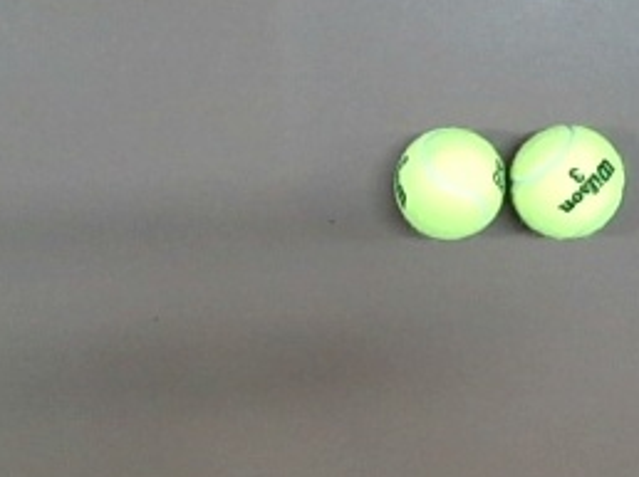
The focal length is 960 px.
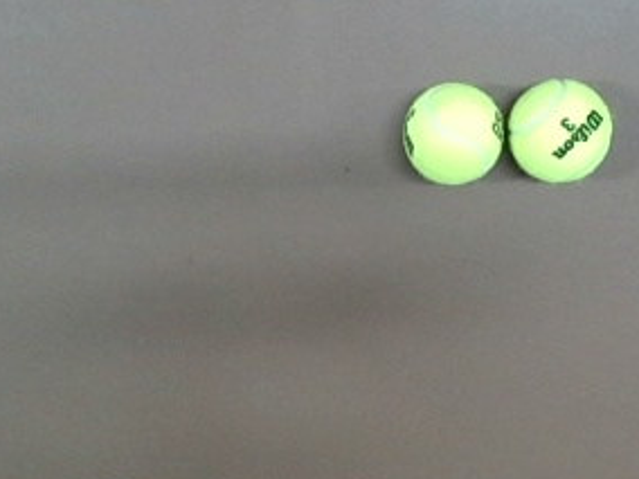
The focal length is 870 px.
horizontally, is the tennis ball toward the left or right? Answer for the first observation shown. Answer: Right
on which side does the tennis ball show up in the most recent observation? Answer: Right
